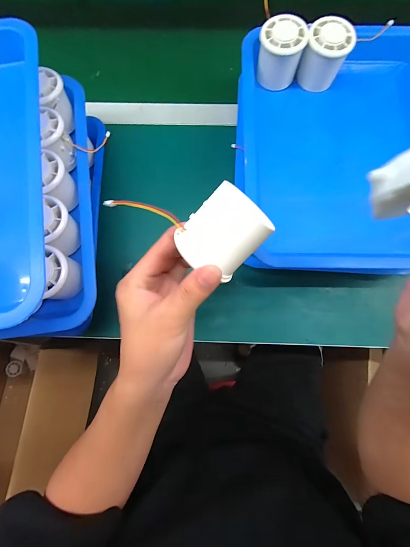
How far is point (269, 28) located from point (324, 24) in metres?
0.067

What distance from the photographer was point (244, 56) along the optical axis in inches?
13.29

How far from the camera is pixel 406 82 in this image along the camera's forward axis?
356mm

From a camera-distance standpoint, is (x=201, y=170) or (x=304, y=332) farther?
(x=201, y=170)

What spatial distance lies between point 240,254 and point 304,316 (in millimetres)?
241

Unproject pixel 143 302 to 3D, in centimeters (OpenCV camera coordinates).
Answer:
(-5.0, 2.3, 21.0)

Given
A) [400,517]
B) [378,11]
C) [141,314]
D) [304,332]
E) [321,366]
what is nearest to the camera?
[141,314]

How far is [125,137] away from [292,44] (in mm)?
261

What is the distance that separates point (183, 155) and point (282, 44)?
198mm

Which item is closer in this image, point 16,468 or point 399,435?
point 399,435

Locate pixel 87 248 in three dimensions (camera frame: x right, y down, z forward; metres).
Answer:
(-0.139, -0.029, 0.306)

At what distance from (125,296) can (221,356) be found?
0.921 metres

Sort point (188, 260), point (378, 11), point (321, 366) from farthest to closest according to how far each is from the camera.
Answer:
point (378, 11) → point (321, 366) → point (188, 260)

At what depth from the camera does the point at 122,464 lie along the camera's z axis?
0.247 metres

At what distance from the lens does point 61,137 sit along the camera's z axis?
0.307 metres

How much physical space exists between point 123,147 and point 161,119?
7.9 cm

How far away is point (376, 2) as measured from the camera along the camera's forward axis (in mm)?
763

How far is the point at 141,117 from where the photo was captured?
42.6cm

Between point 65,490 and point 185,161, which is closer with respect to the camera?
point 65,490

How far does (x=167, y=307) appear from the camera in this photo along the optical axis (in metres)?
0.192

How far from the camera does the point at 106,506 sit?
0.259 m

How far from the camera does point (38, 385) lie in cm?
66.2

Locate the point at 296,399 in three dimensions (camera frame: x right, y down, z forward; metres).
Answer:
(0.176, 0.242, 0.496)
